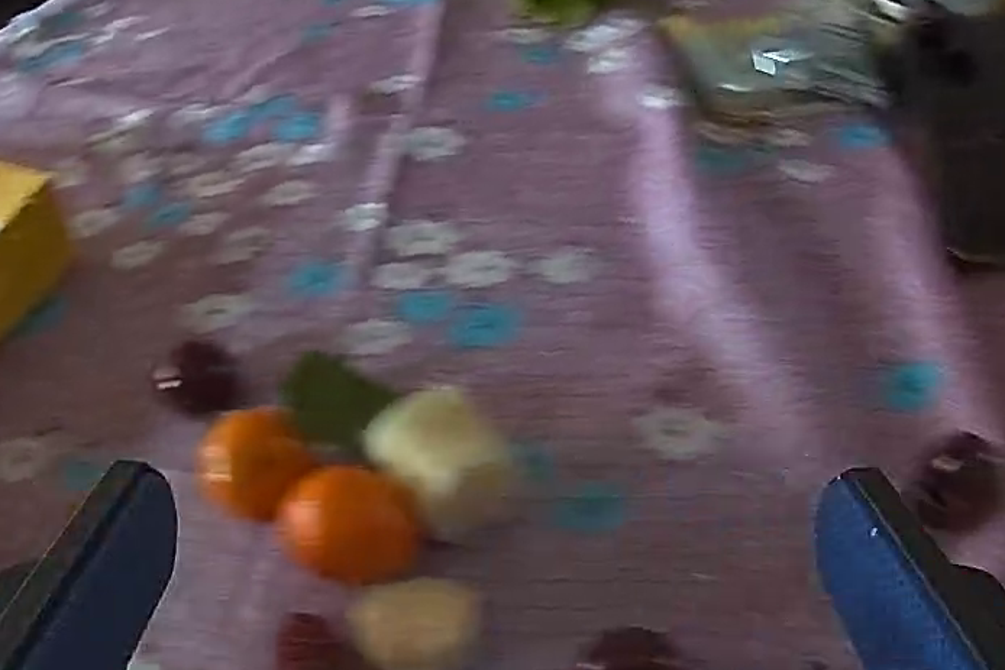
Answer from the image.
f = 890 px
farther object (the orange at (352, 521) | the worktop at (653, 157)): worktop
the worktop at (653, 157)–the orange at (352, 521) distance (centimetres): 22
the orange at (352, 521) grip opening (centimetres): 4
